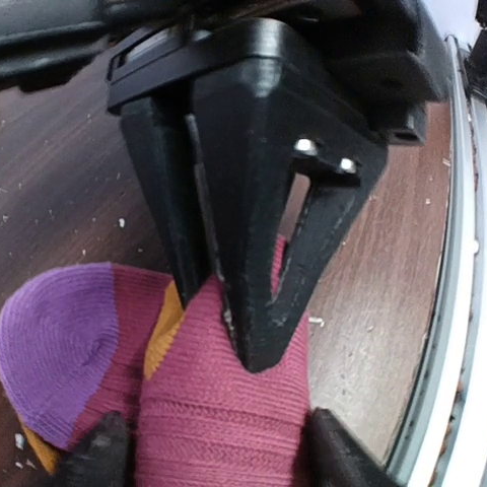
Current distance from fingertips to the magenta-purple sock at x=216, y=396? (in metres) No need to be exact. about 0.02 metres
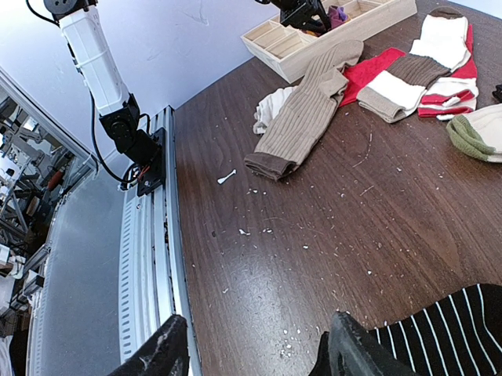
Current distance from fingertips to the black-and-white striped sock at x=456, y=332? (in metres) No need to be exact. about 0.17 metres
